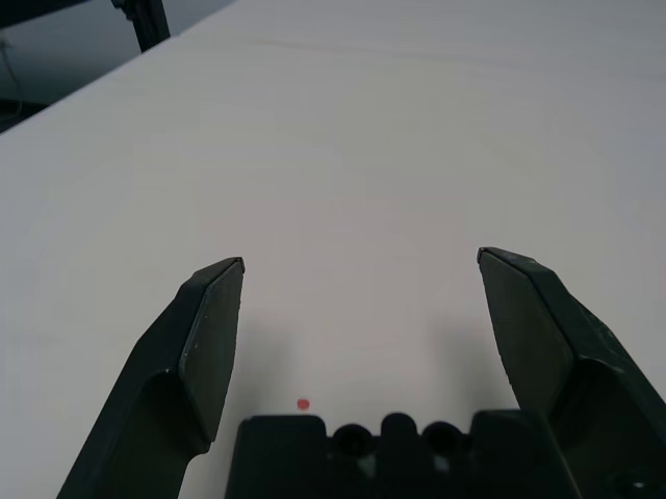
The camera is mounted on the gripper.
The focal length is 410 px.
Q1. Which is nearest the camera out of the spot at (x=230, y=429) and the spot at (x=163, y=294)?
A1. The spot at (x=230, y=429), I think.

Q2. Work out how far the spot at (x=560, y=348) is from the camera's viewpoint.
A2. Somewhere near 3.1 in.

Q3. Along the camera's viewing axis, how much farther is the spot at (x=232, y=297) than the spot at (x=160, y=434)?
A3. The spot at (x=232, y=297) sits 1.5 in further back.

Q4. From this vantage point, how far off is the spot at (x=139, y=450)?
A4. Depth: 2.7 in.

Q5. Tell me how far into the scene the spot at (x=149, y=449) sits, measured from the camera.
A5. I'd say 2.8 in.

